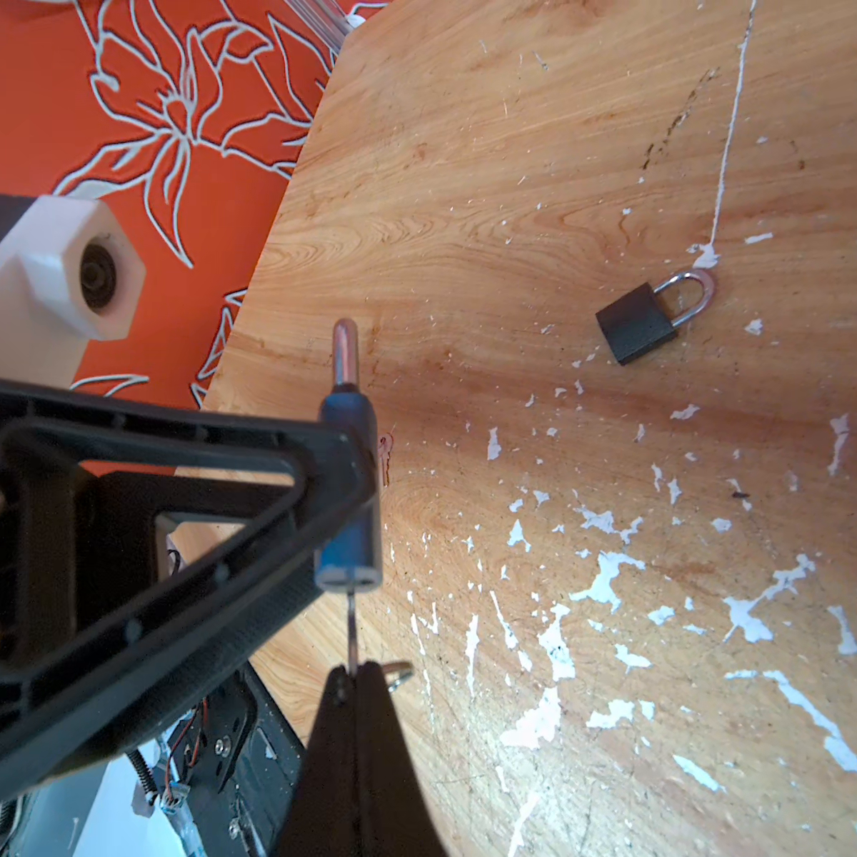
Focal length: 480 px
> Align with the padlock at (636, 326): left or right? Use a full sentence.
To reach the padlock at (636, 326), the hand has to go right.
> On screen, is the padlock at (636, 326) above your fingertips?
Yes.
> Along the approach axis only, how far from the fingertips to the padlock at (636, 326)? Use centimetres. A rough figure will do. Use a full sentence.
Along the gripper's pointing direction, the padlock at (636, 326) lies ahead of the fingertips by 17 cm.
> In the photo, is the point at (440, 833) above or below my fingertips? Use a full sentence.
In the photo, the point at (440, 833) is below the fingertips.
